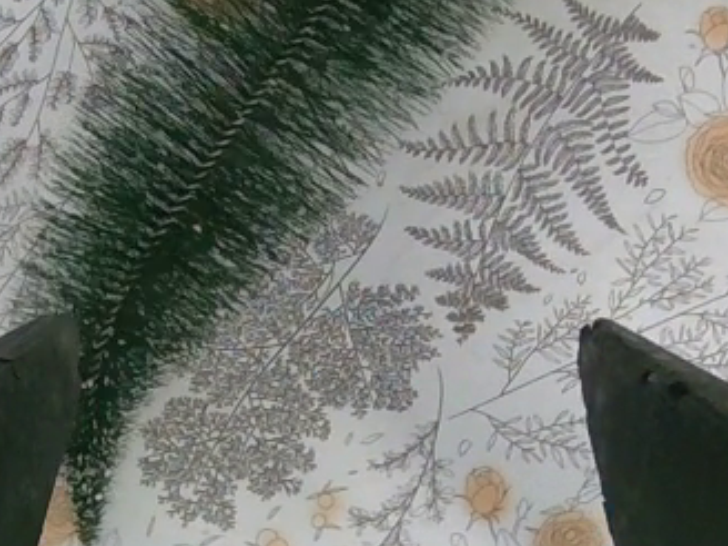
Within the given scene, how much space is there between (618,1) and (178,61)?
0.196 m

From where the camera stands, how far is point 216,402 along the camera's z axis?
14.96 inches

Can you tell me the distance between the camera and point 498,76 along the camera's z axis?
1.231 feet

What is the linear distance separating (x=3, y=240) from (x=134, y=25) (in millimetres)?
115

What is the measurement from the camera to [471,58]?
376 millimetres

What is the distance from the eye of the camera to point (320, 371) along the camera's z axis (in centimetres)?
37.7

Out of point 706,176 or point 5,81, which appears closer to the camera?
point 706,176

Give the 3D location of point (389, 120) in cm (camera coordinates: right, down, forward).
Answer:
(1.1, -6.7, 37.8)

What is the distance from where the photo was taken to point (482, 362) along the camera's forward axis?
0.372m

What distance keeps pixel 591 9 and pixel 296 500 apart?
247mm

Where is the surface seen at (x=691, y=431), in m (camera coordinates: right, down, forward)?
(0.039, 0.019, 0.105)

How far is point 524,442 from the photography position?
0.369 m

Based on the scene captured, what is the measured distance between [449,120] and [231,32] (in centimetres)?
10.6

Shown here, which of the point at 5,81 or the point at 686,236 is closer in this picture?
the point at 686,236

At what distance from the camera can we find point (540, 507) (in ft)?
1.208

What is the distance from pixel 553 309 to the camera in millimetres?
370

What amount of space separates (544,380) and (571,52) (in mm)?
141

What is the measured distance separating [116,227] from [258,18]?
11.4 cm

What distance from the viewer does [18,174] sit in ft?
1.279

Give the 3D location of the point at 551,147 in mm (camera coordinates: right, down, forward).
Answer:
(80, -54, 373)
